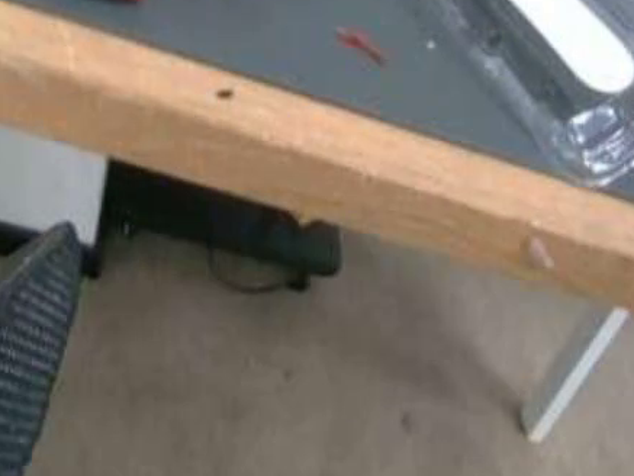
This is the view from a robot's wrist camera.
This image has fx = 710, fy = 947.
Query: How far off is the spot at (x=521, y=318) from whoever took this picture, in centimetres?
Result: About 149.5 cm.
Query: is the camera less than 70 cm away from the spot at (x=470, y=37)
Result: yes
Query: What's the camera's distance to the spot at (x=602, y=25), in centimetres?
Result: Looks like 32.5 cm.
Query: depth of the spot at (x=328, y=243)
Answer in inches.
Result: I'd estimate 52.1 in.
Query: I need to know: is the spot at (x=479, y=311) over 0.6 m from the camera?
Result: yes
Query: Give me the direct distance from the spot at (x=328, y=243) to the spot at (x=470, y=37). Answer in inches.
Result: roughly 39.8 in
